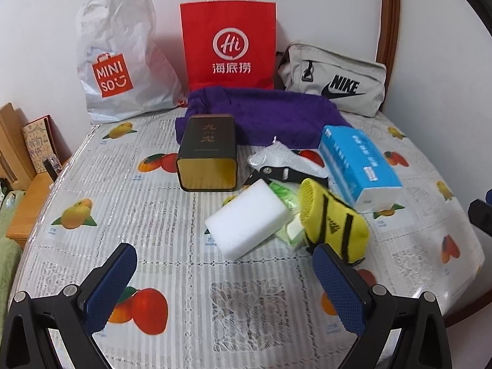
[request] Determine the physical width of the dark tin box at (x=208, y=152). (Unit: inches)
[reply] 3.0 in
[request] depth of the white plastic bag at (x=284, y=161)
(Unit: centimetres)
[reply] 27.4 cm
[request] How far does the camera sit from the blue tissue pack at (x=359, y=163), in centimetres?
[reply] 25.9 cm
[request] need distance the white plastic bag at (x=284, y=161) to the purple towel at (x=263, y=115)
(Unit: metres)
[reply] 0.226 m
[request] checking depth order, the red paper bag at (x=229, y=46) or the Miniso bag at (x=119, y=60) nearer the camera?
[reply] the Miniso bag
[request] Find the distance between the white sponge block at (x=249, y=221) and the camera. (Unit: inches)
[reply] 8.2 in
